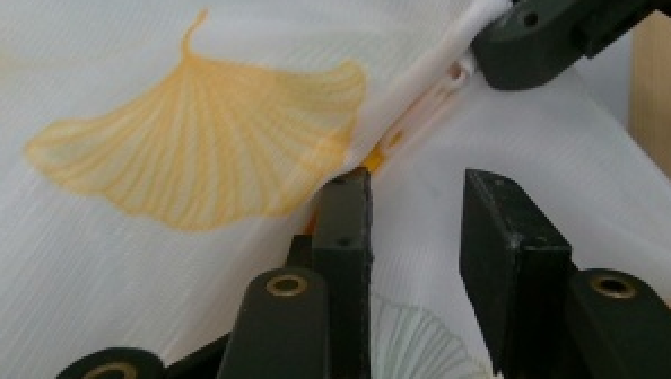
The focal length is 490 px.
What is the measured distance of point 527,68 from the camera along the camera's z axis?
10.4 centimetres

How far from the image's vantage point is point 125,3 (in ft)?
0.51

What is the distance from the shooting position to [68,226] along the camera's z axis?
117mm

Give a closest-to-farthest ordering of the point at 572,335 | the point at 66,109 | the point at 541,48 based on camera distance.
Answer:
the point at 572,335 < the point at 541,48 < the point at 66,109

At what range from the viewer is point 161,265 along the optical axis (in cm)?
10.7

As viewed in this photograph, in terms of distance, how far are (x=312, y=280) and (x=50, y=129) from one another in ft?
0.30

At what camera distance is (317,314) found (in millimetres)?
65

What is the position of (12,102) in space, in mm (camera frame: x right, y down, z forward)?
(-82, -22, 130)

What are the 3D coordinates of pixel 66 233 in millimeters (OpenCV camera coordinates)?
(-62, 10, 117)

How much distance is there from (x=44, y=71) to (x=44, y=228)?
0.05 meters

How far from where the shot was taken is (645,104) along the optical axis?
25.3cm

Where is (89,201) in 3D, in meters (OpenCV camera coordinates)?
(-0.058, 0.003, 0.120)

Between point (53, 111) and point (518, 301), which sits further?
point (53, 111)

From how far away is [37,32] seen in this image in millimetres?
142

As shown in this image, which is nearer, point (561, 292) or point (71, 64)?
point (561, 292)

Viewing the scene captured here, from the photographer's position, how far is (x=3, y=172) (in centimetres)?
12.1

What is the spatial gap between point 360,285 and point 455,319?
0.07 meters

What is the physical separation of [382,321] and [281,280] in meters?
0.06

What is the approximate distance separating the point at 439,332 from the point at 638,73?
0.22 m

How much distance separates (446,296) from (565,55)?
2.69 inches

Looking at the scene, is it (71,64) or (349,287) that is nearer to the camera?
(349,287)

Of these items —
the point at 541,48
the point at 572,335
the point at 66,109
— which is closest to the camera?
the point at 572,335

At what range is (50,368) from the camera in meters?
0.10
